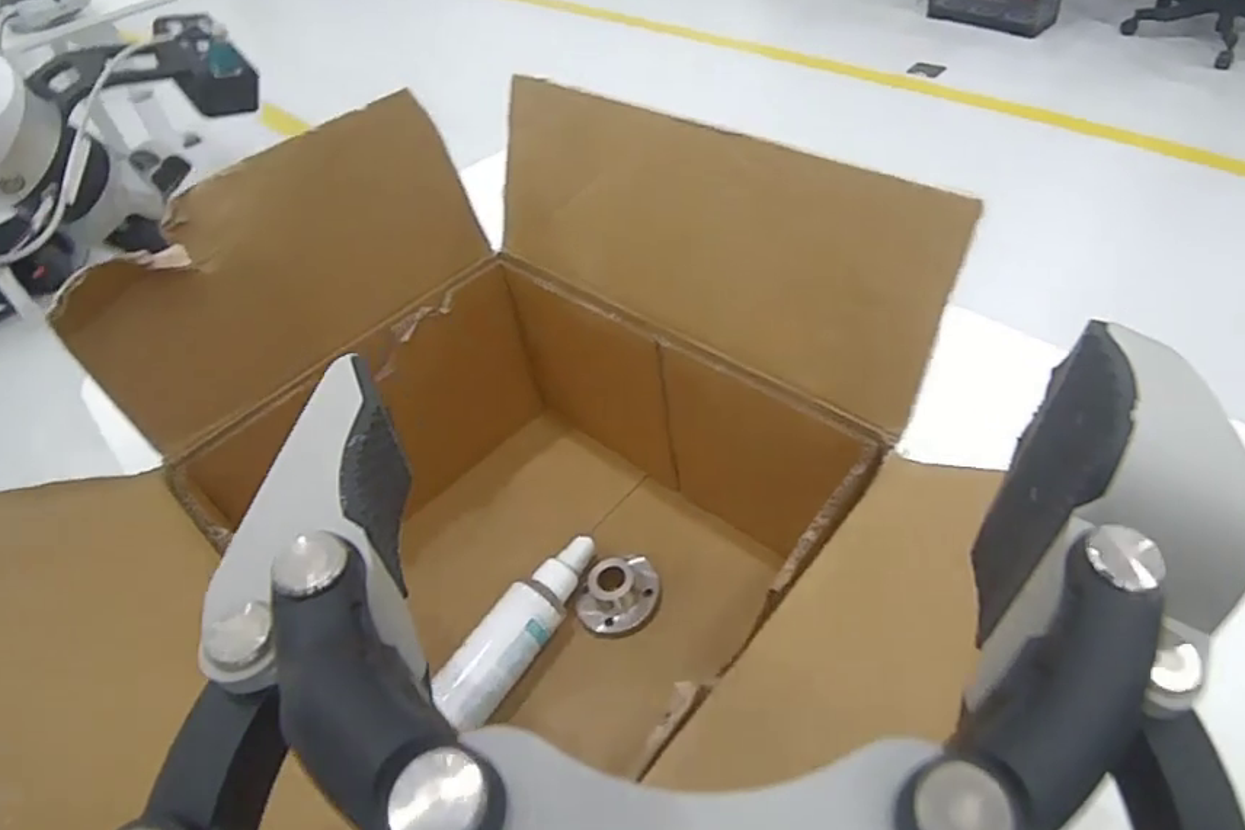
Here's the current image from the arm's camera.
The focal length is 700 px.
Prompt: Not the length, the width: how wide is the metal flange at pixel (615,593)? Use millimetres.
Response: About 51 mm

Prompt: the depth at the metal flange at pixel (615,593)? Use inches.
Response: About 17 in

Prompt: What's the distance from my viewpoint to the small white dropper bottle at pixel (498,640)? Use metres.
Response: About 0.40 m

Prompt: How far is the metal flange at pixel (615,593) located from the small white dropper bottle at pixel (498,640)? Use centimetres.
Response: About 7 cm

